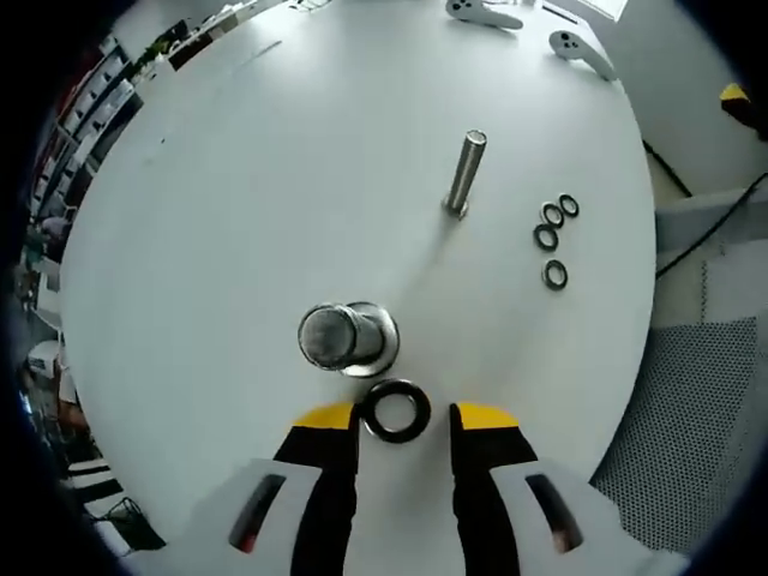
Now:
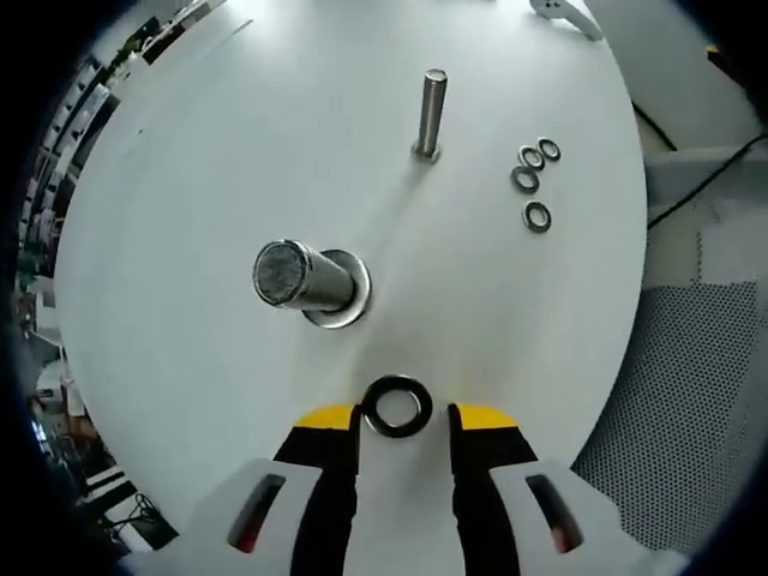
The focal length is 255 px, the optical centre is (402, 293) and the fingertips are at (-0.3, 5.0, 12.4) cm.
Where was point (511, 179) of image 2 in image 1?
[533, 236]
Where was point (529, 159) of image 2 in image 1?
[550, 215]
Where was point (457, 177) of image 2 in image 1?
[483, 232]
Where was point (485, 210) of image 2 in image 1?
[507, 268]
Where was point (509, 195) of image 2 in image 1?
[530, 252]
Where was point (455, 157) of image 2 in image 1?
[480, 212]
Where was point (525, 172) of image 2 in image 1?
[545, 229]
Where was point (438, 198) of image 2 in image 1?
[464, 254]
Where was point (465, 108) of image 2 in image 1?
[491, 159]
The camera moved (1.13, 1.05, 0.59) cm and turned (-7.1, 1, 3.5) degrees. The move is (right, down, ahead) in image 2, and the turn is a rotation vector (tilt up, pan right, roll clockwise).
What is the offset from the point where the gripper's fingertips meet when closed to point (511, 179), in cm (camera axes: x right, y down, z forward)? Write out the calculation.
Match in image 1: (533, 236)
Lens distortion: significant, but it mostly cancels in the depth
Corrected for the turn = (533, 236) rotated by (7.1, -1, -3.5) degrees = (528, 194)
Disparity in x = 528 - 511 = 17 px
Pixels from centre = 528 - 402 = 126 px
Depth = (focal length · move right - pixels from centre · move ahead) / disparity = (255 · 1.13 - 126 · 0.59) / 17 = (288.15 - 74.34) / 17 = 213.81 / 17 = 12.6 cm
Right of the camera ≈ 6.3 cm
Down from the camera ≈ -6.5 cm
Offset = (right, down, depth) - fingertips = (6.3, -6.5, 12.6) - (-0.3, 5.0, 12.4) = (6.6, -11.5, 0.2) cm
Between the fingers? no
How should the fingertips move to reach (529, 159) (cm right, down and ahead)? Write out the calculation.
Match in image 1: (550, 215)
Lens distortion: significant, but it mostly cancels in the depth
Corrected for the turn = (550, 215) rotated by (7.1, -1, -3.5) degrees = (545, 171)
Disparity in x = 545 - 529 = 16 px
Pixels from centre = 545 - 402 = 143 px
Depth = (focal length · move right - pixels from centre · move ahead) / disparity = (255 · 1.13 - 143 · 0.59) / 16 = (288.15 - 84.37) / 16 = 203.78 / 16 = 12.7 cm
Right of the camera ≈ 7.8 cm
Down from the camera ≈ -8.2 cm
Offset = (right, down, depth) - fingertips = (7.8, -8.2, 12.7) - (-0.3, 5.0, 12.4) = (8.1, -13.2, 0.3) cm
Between the fingers? no
